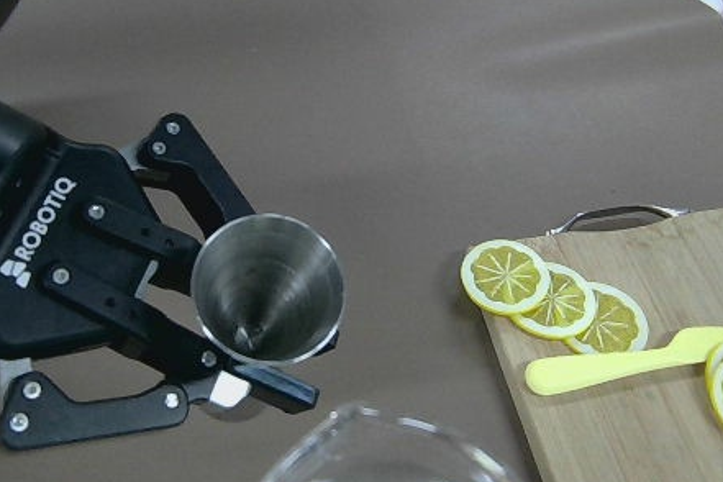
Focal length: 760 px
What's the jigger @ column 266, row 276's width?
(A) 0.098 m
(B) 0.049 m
(B)

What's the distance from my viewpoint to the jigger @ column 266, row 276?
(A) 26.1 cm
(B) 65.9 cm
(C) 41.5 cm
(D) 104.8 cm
(A)

